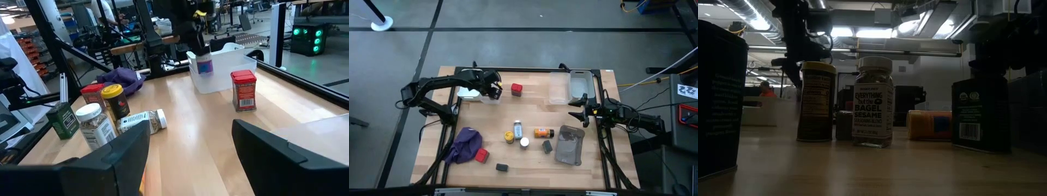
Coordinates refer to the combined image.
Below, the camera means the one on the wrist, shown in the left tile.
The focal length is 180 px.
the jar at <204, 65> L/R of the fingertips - right
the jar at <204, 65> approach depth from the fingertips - 15.9in
